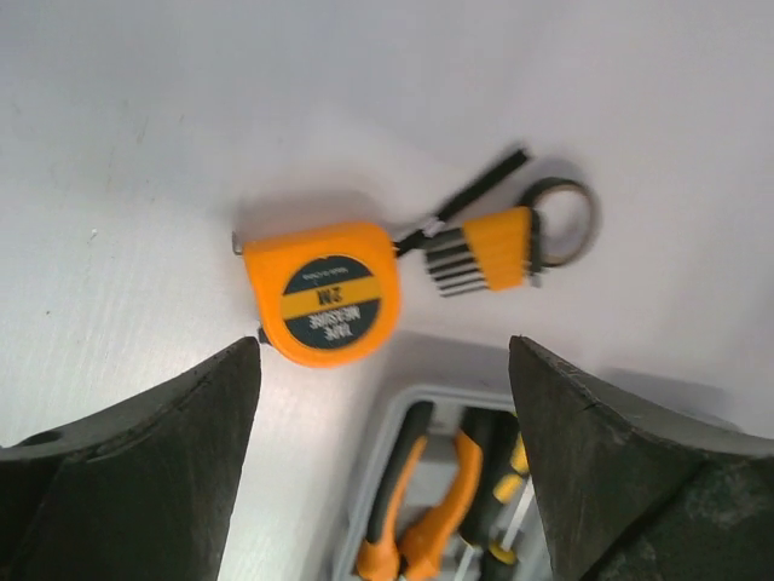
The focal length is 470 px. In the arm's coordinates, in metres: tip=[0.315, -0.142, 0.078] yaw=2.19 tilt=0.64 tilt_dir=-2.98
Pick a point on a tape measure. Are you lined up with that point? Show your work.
Tape measure: pixel (327, 285)
Going straight down, the gripper lands at: (349, 303)
Error right in the picture ≈ -0.009 m
Error up in the picture ≈ 0.009 m
Picture right, in the arm's axes = (cos(yaw), sin(yaw)) = (cos(2.19), sin(2.19)) = (-0.580, 0.814)
Picture up, in the arm's axes = (-sin(yaw), cos(yaw)) = (-0.814, -0.580)
Move = error right × picture right + error up × picture up = -0.009 × (-0.580, 0.814) + 0.009 × (-0.814, -0.580) = (-0.002, -0.013) m
New position = tip + move = (0.315, -0.142) + (-0.002, -0.013) = (0.313, -0.155) m
Length of the move = √((-0.002)² + (-0.013)²) = 0.013 m
Lined up (within 0.02 m)? 0.013 < 0.02, so yes
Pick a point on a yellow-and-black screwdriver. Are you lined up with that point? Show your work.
Yellow-and-black screwdriver: pixel (503, 472)
Going straight down, the gripper lands at: (349, 303)
Error right in the picture ≈ 0.076 m
Error up in the picture ≈ -0.100 m
Picture right, in the arm's axes = (cos(yaw), sin(yaw)) = (cos(2.19), sin(2.19)) = (-0.580, 0.814)
Picture up, in the arm's axes = (-sin(yaw), cos(yaw)) = (-0.814, -0.580)
Move = error right × picture right + error up × picture up = 0.076 × (-0.580, 0.814) + (-0.100) × (-0.814, -0.580) = (0.037, 0.120) m
New position = tip + move = (0.315, -0.142) + (0.037, 0.120) = (0.352, -0.022) m
Length of the move = √(0.037² + 0.120²) = 0.126 m
Lined up (within 0.02 m)? 0.126 ≥ 0.02, so no
